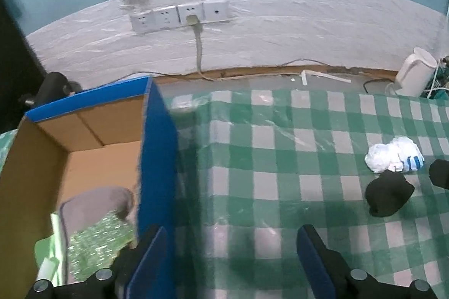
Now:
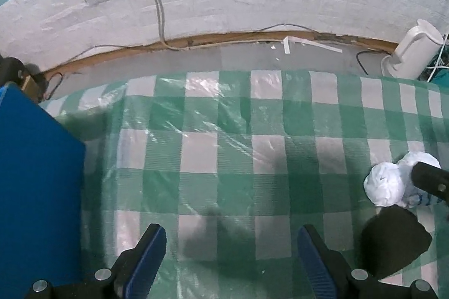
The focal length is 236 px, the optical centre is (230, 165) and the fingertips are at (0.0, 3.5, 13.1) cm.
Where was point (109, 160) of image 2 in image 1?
[203, 139]
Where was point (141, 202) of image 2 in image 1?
[229, 163]
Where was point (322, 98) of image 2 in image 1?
[335, 108]
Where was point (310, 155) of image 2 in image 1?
[330, 141]
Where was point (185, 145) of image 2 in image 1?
[254, 132]
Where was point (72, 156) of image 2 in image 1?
[172, 137]
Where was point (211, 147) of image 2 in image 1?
[269, 134]
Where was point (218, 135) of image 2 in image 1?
[274, 128]
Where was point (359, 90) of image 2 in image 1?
[359, 101]
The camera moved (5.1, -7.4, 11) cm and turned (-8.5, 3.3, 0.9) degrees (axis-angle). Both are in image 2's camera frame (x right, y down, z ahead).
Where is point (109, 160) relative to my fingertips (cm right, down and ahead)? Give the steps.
In image 1: (203, 139)
Lens distortion: too large to triangulate
Depth ≈ 18.6 cm
Right of the camera ≈ -10.5 cm
Down from the camera ≈ -0.5 cm
Offset = (right, down, depth) - fingertips = (-10.5, -0.5, 18.6) - (0.0, 3.5, 13.1) = (-10.5, -4.0, 5.5) cm
Between the fingers? no
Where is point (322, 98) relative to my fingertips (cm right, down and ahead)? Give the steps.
In image 1: (335, 108)
Lens distortion: too large to triangulate
Depth ≈ 21.1 cm
Right of the camera ≈ 9.0 cm
Down from the camera ≈ -6.5 cm
Offset = (right, down, depth) - fingertips = (9.0, -6.5, 21.1) - (0.0, 3.5, 13.1) = (9.0, -10.0, 8.0) cm
Between the fingers? no
